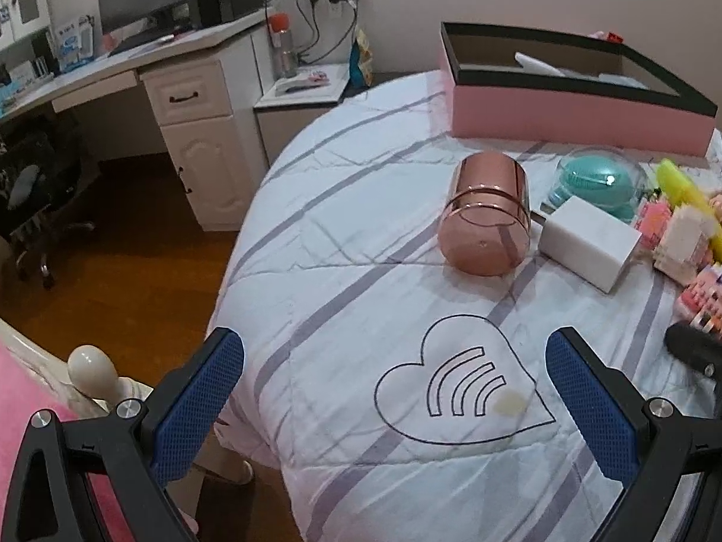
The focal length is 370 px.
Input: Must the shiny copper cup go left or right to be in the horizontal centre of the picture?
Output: left
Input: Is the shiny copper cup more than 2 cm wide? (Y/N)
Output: Y
